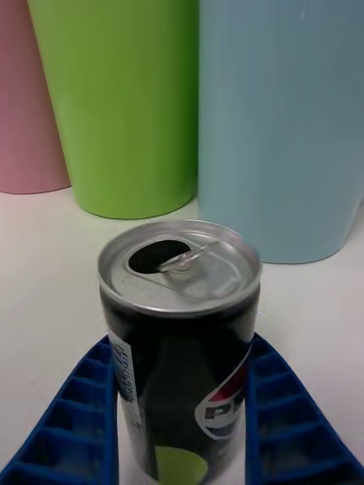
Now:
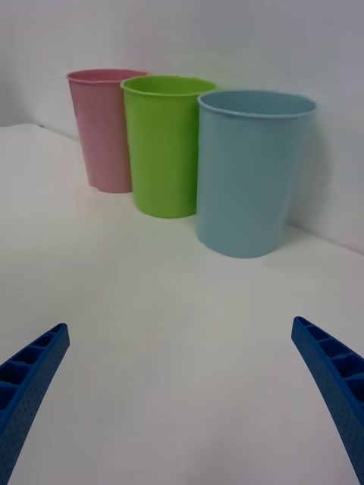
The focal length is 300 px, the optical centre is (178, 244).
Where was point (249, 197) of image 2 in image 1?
[335, 133]
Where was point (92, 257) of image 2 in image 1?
[0, 325]
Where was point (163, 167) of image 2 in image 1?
[125, 119]
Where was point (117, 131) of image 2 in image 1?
[21, 72]
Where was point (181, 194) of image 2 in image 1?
[162, 170]
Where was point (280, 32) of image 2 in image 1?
out of view
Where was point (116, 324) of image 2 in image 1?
out of view
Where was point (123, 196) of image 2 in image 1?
[52, 197]
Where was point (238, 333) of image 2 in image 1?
out of view
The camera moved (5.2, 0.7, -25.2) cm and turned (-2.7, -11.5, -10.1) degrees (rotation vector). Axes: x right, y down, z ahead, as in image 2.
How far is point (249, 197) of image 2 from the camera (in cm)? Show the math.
Match in image 1: (335, 133)
Lens distortion: small
Corrected for the turn = (335, 133) rotated by (2.7, 11.5, 10.1) degrees = (449, 139)
Shift in x = 449 - 249 = 200 px
Pixels from centre = 449 - 178 = 271 px
Depth = (focal length × move right - pixels from centre × move ahead) / shift = (300 × 5.2 - 271 × (-25.2)) / 200 = (1560 - (-6829.2)) / 200 = 8389.2 / 200 = 41.9 cm
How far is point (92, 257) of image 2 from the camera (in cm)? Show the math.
Match in image 1: (0, 325)
Lens distortion: small
Corrected for the turn = (0, 325) rotated by (2.7, 11.5, 10.1) degrees = (66, 279)
Shift in x = 66 - 92 = -26 px
Pixels from centre = 66 - 178 = -112 px
Depth = (focal length × move right - pixels from centre × move ahead) / shift = (300 × 5.2 - (-112) × (-25.2)) / (-26) = (1560 - 2822.4) / (-26) = -1262.4 / (-26) = 48.6 cm
